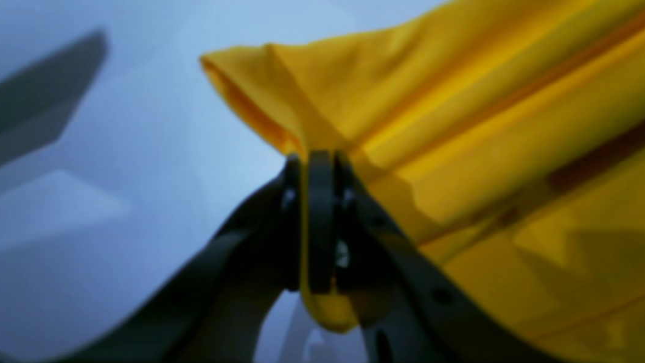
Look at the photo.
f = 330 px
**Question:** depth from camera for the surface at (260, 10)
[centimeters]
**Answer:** The depth is 25.3 cm.

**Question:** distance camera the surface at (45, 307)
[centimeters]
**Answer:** 30.3 cm, roughly.

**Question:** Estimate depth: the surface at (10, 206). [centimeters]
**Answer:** It's roughly 33.8 cm from the lens.

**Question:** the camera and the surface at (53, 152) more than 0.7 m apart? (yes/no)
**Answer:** no

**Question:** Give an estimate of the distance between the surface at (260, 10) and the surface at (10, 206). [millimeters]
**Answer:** Just about 335 mm.

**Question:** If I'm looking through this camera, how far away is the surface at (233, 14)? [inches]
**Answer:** The camera is 10.3 in from the surface at (233, 14).

